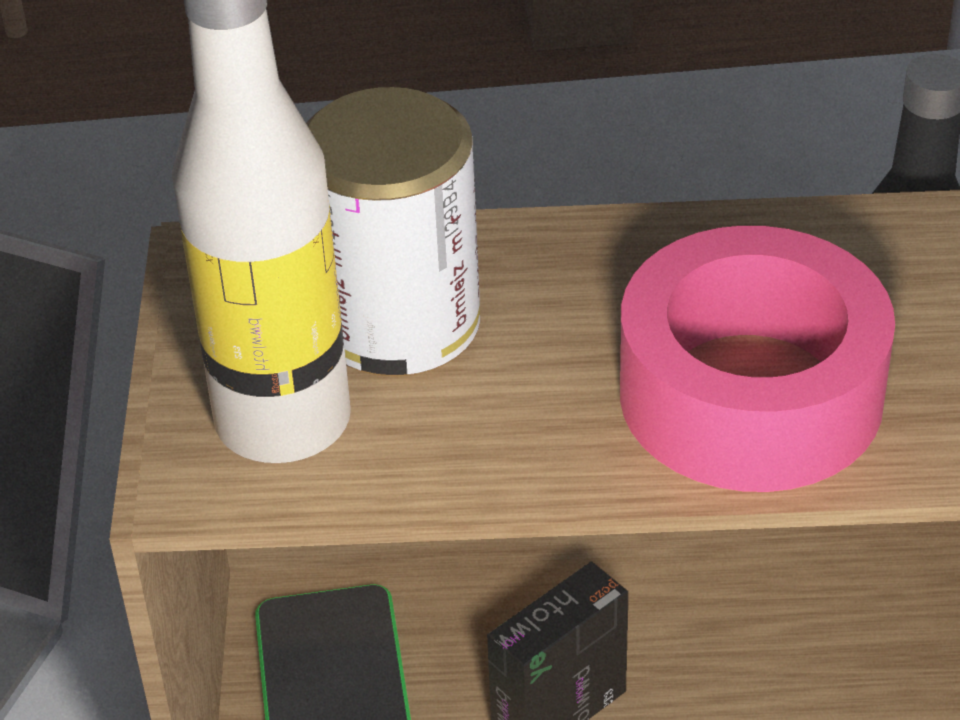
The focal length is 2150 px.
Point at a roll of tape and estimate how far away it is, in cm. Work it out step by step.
Position in the image: (754, 413)
Edges: (621, 356), (889, 361)
Apparent size = √((889 - 621)² + (361 - 356)²) = 268 px
True size ≈ 11.1 cm
Depth = focal length · true size / apparent size = 2150 · 11.1 / 268 = 89.0 cm
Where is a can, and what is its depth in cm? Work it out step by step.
Position in the image: (401, 228)
Edges: (382, 87), (429, 370)
Apparent size = √((429 - 382)² + (370 - 87)²) = 287 px
True size ≈ 12.5 cm
Depth = focal length · true size / apparent size = 2150 · 12.5 / 287 = 93.6 cm
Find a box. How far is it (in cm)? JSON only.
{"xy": [562, 651], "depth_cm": 107.0}
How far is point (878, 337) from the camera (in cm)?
89.3
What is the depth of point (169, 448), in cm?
92.7
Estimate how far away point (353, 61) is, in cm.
271.8
